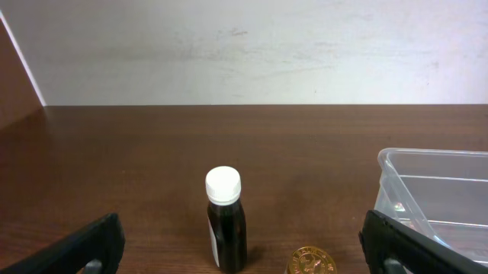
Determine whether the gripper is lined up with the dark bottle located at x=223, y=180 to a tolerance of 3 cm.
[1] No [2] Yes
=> [1] No
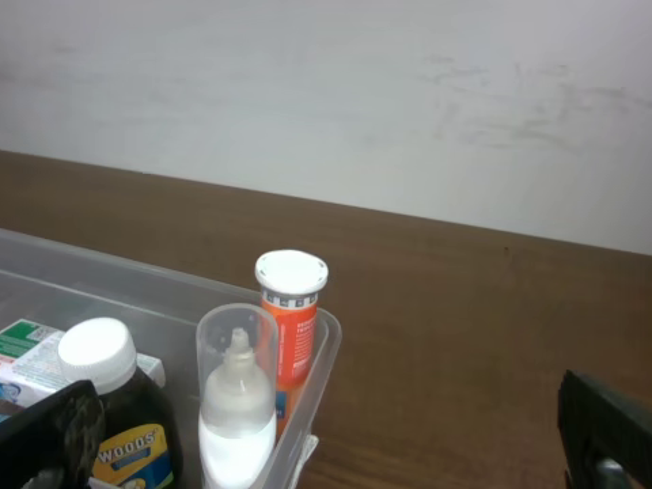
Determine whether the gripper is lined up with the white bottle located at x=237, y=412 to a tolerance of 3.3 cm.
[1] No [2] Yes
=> [1] No
